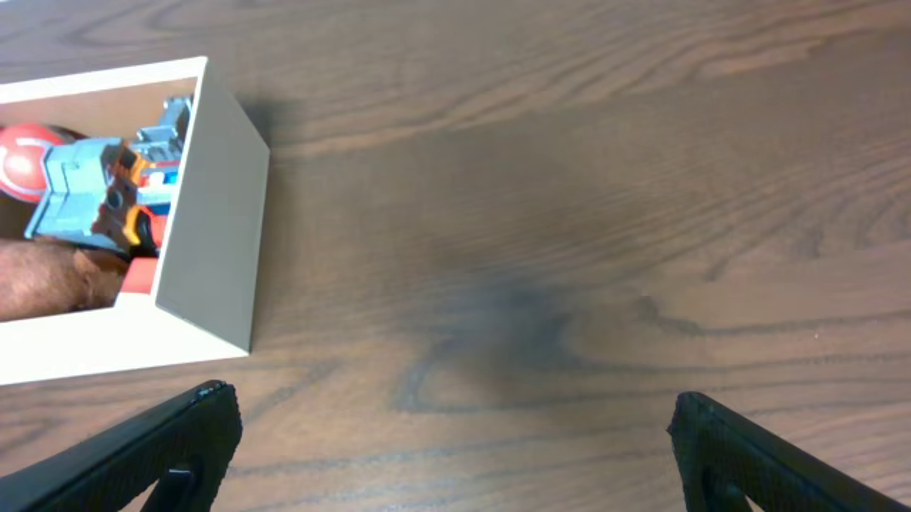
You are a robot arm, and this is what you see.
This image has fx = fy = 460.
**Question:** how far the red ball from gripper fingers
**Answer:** around 39.5 centimeters

